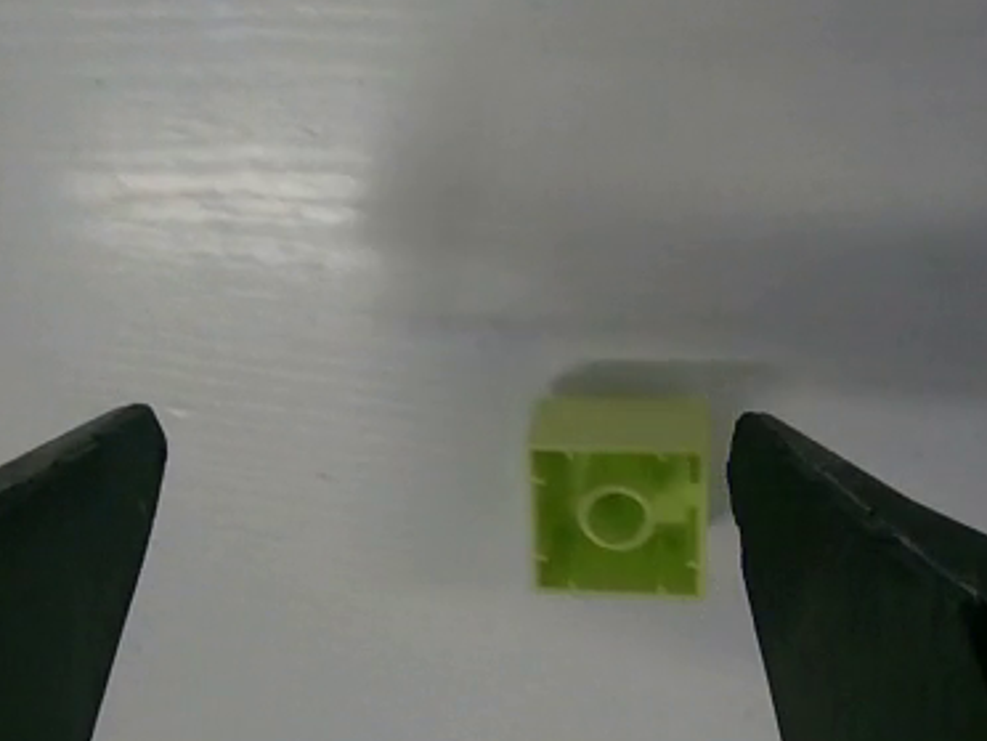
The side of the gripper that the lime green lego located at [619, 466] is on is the right.
